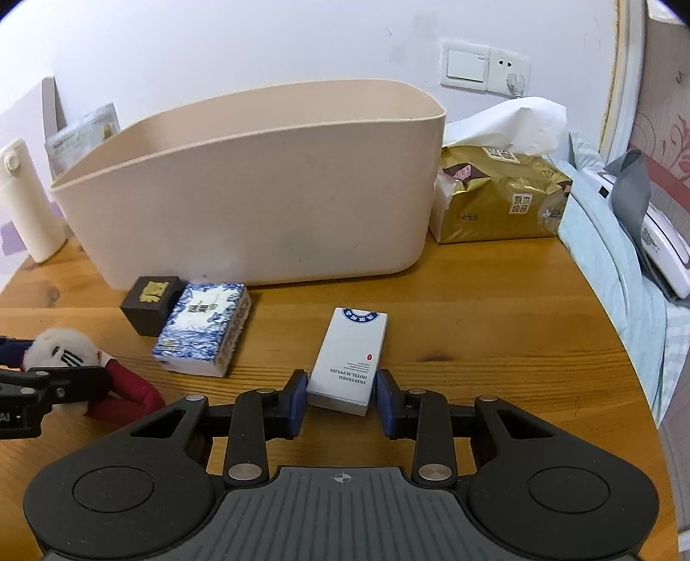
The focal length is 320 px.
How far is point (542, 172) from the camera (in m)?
0.23
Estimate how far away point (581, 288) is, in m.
0.22
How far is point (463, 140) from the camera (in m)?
0.23
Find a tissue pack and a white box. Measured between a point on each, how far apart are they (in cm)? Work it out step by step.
Tissue pack: at (490, 193), depth ≈ 22.4 cm
White box: at (341, 382), depth ≈ 13.9 cm
Offset in the image plane ≈ 16.7 cm
Depth offset = 22.4 − 13.9 = 8.5 cm
Distance = √(offset in the image plane² + depth offset²) = √(16.7² + 8.5²) = 18.7 cm
